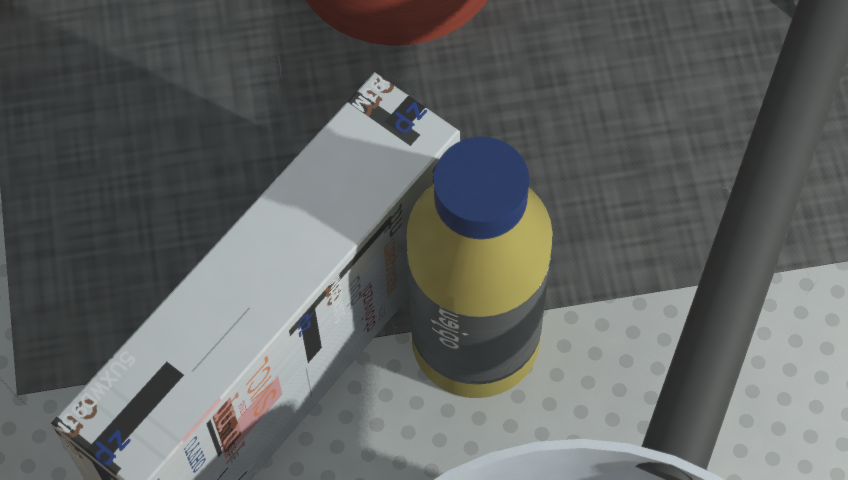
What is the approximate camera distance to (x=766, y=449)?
26.66 inches

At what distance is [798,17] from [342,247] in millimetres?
172

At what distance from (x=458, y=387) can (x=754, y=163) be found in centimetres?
14.6

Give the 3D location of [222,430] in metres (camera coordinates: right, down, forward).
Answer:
(-0.067, 0.064, 0.611)

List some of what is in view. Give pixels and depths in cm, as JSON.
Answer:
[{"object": "bottle", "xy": [478, 270], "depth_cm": 59.2}]

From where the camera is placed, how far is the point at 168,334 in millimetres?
601

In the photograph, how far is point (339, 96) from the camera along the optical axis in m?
0.741

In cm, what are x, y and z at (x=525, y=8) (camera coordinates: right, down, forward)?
(4.2, -9.6, 75.8)

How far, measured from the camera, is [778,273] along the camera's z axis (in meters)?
0.707

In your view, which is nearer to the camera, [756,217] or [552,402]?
[756,217]

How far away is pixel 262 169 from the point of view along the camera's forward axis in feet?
2.388

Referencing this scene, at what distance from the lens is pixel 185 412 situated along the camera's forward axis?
589 millimetres

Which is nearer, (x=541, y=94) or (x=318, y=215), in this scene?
(x=318, y=215)

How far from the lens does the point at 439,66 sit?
2.450ft

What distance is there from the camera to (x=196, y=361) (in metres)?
0.597

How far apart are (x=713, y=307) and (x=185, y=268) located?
0.222m

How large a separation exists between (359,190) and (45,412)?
15.9cm
